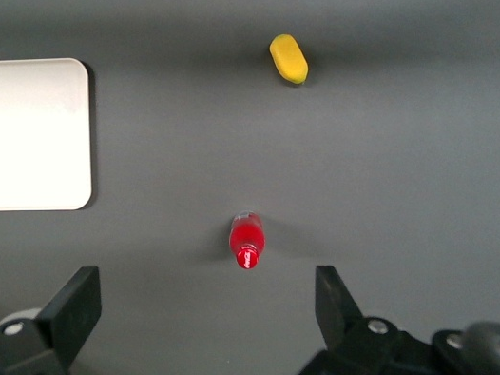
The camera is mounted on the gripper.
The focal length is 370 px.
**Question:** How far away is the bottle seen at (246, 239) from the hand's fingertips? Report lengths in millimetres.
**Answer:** 351 mm.

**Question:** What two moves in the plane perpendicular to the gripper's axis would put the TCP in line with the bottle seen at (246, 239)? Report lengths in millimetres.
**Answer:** 35 mm right, 115 mm down.

